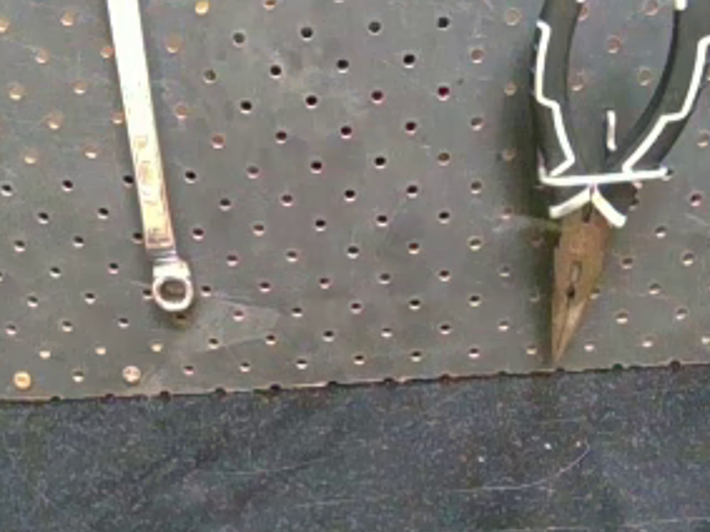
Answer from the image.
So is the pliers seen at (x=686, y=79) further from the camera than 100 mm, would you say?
Yes

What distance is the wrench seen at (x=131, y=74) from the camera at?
Approximately 312 mm

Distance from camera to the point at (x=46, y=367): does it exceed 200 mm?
Yes

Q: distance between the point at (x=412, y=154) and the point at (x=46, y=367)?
Approximately 194 mm

